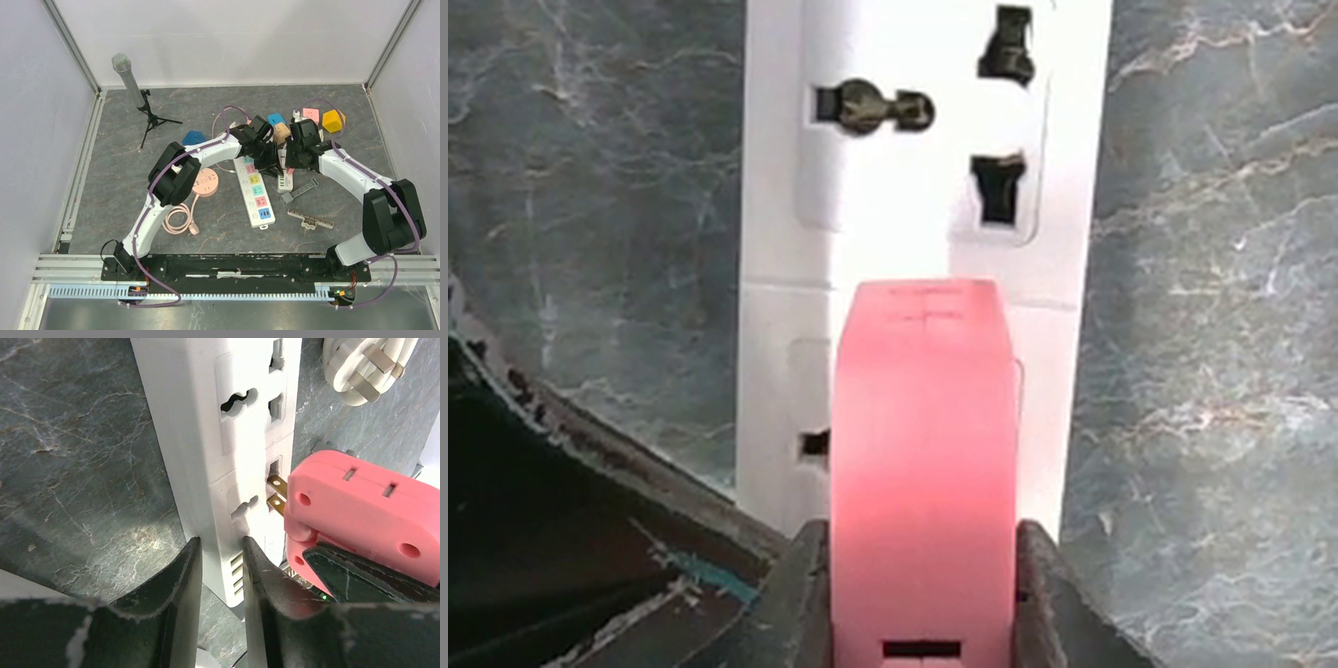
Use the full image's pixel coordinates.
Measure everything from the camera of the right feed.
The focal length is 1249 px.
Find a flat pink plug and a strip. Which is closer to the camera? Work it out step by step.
Flat pink plug: pixel (922, 430), depth ≈ 11.0 cm
Strip: pixel (936, 27), depth ≈ 16.5 cm
Compare the depths: 11.0 < 16.5
Answer: flat pink plug
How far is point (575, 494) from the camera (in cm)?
14.1
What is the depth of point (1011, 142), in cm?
16.8
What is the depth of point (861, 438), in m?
0.11
